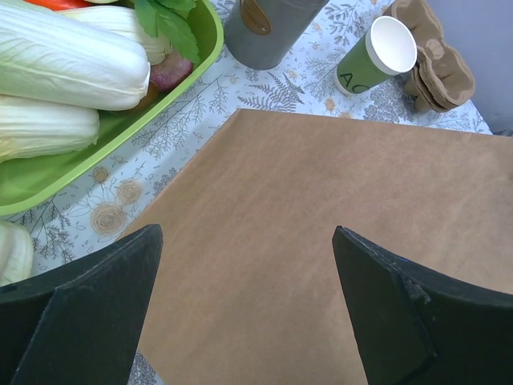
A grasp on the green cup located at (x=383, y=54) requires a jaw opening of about 7.5 cm.
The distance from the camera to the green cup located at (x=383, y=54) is 44.7 cm.
